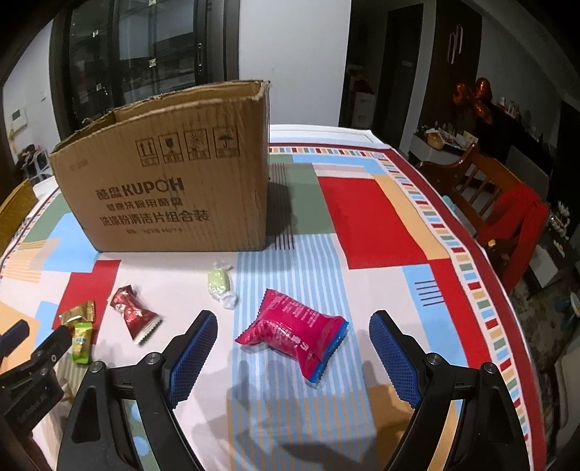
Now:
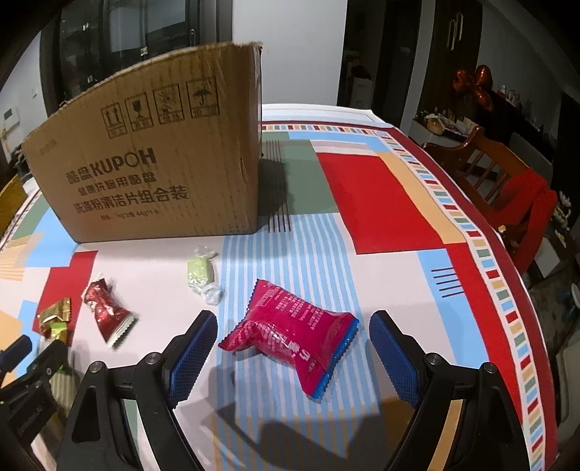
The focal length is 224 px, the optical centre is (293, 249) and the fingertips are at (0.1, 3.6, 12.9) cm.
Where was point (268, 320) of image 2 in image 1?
[277, 319]
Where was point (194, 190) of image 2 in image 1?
[215, 214]
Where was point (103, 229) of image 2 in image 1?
[127, 241]
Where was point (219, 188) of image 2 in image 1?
[236, 213]
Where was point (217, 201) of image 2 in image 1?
[233, 223]
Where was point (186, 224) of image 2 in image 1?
[206, 241]
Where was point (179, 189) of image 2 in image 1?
[203, 213]
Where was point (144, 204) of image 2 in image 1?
[169, 223]
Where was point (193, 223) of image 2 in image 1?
[211, 240]
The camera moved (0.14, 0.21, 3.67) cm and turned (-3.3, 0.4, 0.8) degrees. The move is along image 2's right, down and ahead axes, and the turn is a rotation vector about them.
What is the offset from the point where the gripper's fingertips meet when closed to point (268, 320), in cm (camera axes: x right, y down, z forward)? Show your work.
Match in image 1: (277, 319)
Lens distortion: small
With the camera's turn undone = (277, 319) rotated by (3.3, -0.4, -0.8) degrees = (277, 305)
Disparity in y = 305 - 320 = -15 px
Pixels from centre = 305 - 249 = 56 px
Depth = (focal length * move down - pixels from centre * move ahead) / disparity = (224 * 0.21 - 56 * 3.67) / (-15) = (47.04 - 205.52) / (-15) = -158.48 / (-15) = 10.6 cm
Right of the camera = (x - centre x) * depth / focal length = (268 - 293) * 10.6 / 224 = -1.2 cm
Down from the camera = (y - centre y) * depth / focal length = (320 - 249) * 10.6 / 224 = 3.4 cm
Offset = (right, down, depth) - fingertips = (-1.2, 3.4, 10.6) - (0.1, 3.6, 12.9) = (-1.3, -0.2, -2.3) cm
Between the fingers? yes
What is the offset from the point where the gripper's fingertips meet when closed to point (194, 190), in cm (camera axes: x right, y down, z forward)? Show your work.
Match in image 1: (215, 214)
Lens distortion: too large to triangulate
Depth by eye ~ 14.5 cm
Right of the camera ~ -7.0 cm
Down from the camera ~ -4.2 cm
Offset = (right, down, depth) - fingertips = (-7.0, -4.2, 14.5) - (0.1, 3.6, 12.9) = (-7.1, -7.8, 1.6) cm
Between the fingers? no
